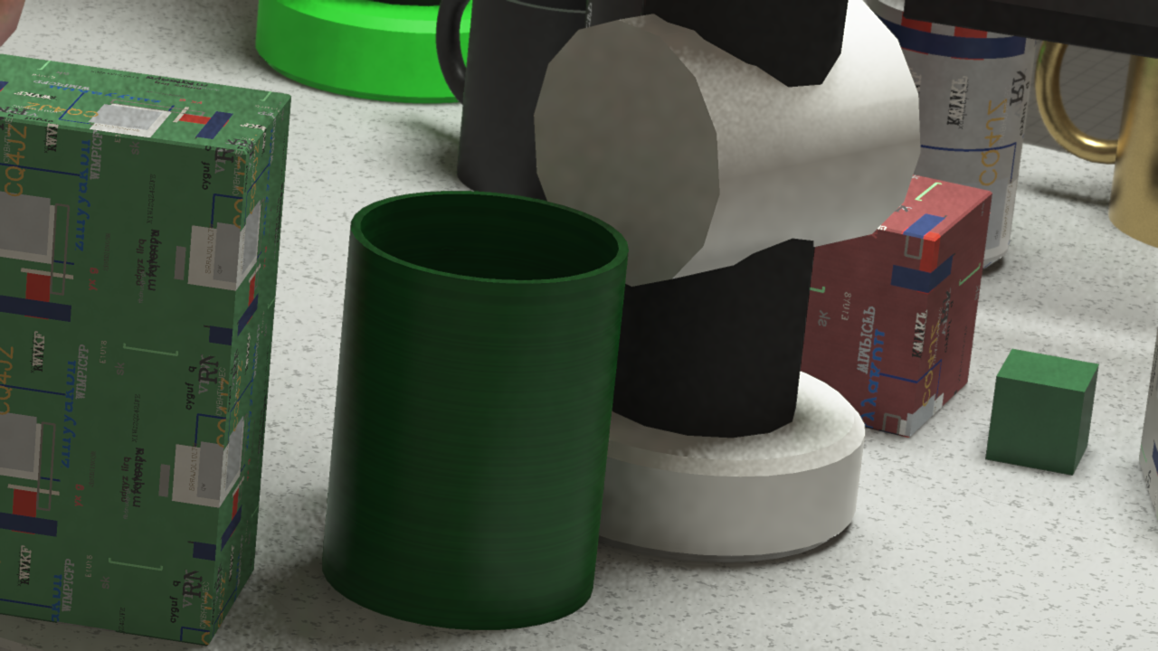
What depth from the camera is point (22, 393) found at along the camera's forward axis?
1.433 metres

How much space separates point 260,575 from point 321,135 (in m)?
0.449

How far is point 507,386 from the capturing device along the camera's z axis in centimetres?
145.5

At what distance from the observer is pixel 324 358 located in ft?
5.547

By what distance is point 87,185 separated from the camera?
1409mm

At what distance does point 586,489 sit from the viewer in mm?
1487

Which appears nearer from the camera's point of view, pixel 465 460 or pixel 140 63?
pixel 465 460

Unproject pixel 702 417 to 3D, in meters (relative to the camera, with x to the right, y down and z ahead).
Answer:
(0.039, 0.029, 1.554)

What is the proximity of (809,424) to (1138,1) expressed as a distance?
25.5 cm

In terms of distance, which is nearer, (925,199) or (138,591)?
(138,591)

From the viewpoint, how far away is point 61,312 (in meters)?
1.423

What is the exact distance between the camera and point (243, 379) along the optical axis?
1.444 m

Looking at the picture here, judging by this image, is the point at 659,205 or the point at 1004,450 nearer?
the point at 659,205

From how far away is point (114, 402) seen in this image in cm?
143.0

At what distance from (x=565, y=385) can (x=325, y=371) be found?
23.1 centimetres

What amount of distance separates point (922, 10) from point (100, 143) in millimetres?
447

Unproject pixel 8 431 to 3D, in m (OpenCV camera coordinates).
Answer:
(-0.168, 0.031, 1.438)

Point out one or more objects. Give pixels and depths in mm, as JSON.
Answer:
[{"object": "block", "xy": [1041, 411], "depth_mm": 1649}]
